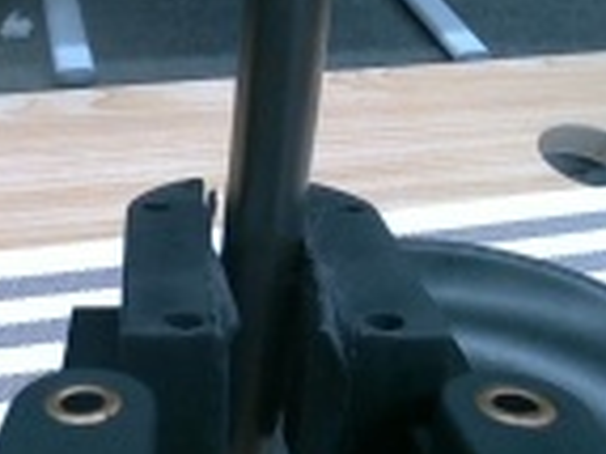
the point at column 188, row 235 camera range (cm): 9.6
estimated depth of the metal utensil handle located at column 290, row 36 (cm): 8.7
camera range to the point at column 565, row 6 (cm): 202.5
spatial distance the point at column 565, row 6 to the metal utensil handle located at column 290, row 36 (cm): 206.0
